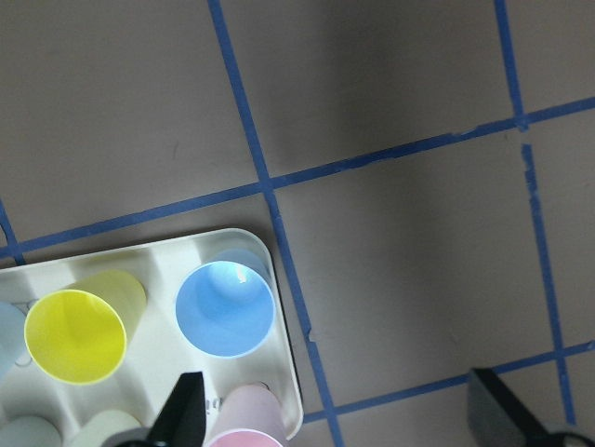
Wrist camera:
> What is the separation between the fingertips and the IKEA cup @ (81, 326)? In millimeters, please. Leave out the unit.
274
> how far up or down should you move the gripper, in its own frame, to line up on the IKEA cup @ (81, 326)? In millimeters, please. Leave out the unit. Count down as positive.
47
